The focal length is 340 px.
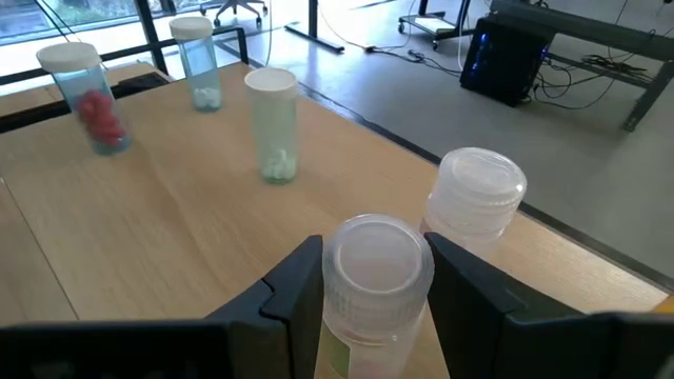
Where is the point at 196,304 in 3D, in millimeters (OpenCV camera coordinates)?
(-63, 49, 145)

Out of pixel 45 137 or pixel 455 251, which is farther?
pixel 45 137

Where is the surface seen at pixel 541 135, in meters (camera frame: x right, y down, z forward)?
(1.220, -0.342, 2.105)

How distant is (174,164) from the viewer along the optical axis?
0.211 m

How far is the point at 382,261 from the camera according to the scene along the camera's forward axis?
0.307ft

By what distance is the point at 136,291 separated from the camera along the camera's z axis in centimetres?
14.7

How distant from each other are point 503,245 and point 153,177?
0.203 metres

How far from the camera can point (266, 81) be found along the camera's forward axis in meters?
0.168

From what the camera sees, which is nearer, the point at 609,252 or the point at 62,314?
the point at 62,314

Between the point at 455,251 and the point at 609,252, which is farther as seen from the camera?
the point at 609,252

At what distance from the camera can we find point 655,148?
6.879 ft

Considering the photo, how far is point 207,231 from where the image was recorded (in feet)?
0.573

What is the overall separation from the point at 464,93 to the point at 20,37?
3421mm

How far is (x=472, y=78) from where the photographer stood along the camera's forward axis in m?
2.485

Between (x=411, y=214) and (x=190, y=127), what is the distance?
0.538 ft

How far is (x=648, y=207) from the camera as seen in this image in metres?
1.682

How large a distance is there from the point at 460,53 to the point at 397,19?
3.008 feet

